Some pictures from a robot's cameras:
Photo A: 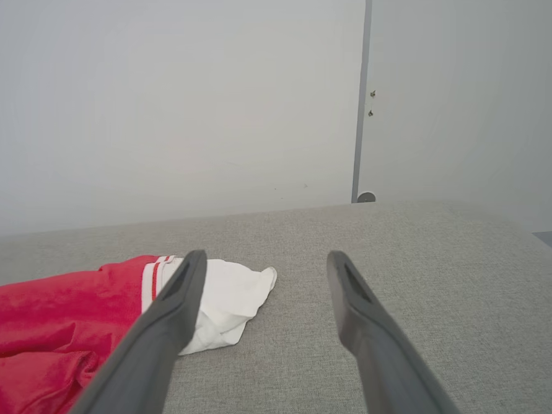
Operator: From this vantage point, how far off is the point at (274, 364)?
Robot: 0.23 m
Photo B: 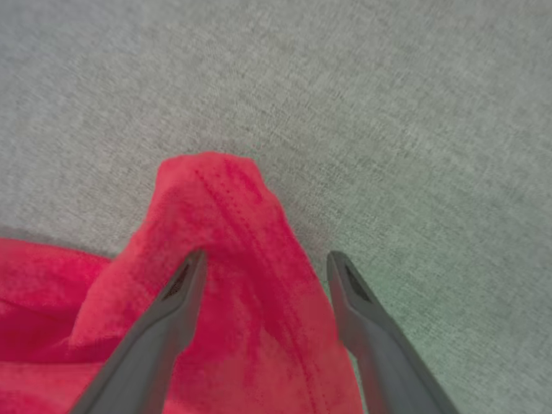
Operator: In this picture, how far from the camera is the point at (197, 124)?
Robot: 0.12 m
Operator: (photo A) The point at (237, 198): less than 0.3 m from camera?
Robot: no
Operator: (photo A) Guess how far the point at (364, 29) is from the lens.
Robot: 0.52 m
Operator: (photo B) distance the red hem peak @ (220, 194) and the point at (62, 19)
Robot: 0.10 m
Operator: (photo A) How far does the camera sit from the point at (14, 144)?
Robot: 0.54 m
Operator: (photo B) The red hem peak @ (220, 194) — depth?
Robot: 0.11 m
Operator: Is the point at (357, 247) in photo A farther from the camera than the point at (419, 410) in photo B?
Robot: yes
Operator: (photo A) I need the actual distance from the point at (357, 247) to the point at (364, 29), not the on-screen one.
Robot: 0.38 m
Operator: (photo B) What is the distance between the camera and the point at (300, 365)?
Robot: 0.11 m
